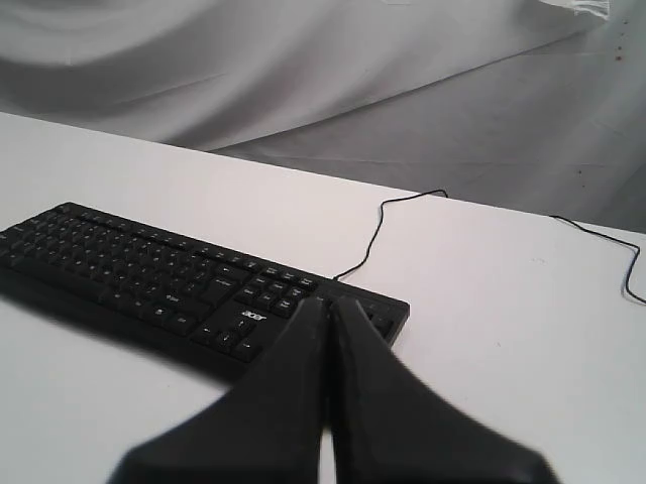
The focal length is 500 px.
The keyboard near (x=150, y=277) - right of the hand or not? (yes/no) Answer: No
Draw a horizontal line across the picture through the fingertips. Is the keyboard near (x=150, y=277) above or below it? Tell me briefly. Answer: In the picture, the keyboard near (x=150, y=277) is above the fingertips.
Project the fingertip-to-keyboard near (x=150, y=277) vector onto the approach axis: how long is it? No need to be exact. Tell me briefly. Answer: Something like 0.32 m.
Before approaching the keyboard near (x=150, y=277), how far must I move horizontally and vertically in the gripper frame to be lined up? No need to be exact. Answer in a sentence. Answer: Move 0.16 m to the left and 0.14 m down.
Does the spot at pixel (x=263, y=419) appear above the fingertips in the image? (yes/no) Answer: No.
